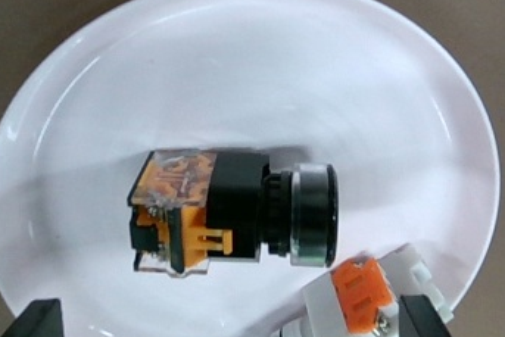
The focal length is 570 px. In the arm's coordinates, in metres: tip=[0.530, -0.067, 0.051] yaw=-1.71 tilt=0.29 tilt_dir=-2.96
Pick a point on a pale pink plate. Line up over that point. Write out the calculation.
Pale pink plate: at (236, 53)
Going straight down, the gripper lands at: (227, 256)
Offset right in the picture ≈ 0.006 m
Offset up in the picture ≈ 0.057 m
Picture right, in the arm's axes = (cos(yaw), sin(yaw)) = (cos(-1.71), sin(-1.71)) = (-0.139, -0.990)
Picture up, in the arm's axes = (-sin(yaw), cos(yaw)) = (0.990, -0.139)
Move = offset right · picture right + offset up · picture up = 0.006 · (-0.139, -0.990) + 0.057 · (0.990, -0.139) = (0.056, -0.014) m
New position = tip + move = (0.530, -0.067) + (0.056, -0.014) = (0.586, -0.081) m
Length of the move = √(0.056² + (-0.014)²) = 0.058 m
Lined up before the move (within 0.02 m)? 0.058 ≥ 0.02, so no
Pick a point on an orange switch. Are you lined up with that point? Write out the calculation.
Orange switch: at (234, 212)
Going straight down, the gripper lands at: (227, 256)
Offset right in the picture ≈ 0.003 m
Offset up in the picture ≈ 0.016 m
Picture right, in the arm's axes = (cos(yaw), sin(yaw)) = (cos(-1.71), sin(-1.71)) = (-0.139, -0.990)
Picture up, in the arm's axes = (-sin(yaw), cos(yaw)) = (0.990, -0.139)
Move = offset right · picture right + offset up · picture up = 0.003 · (-0.139, -0.990) + 0.016 · (0.990, -0.139) = (0.015, -0.005) m
New position = tip + move = (0.530, -0.067) + (0.015, -0.005) = (0.545, -0.072) m
Length of the move = √(0.015² + (-0.005)²) = 0.016 m
Lined up (within 0.02 m)? 0.016 < 0.02, so yes
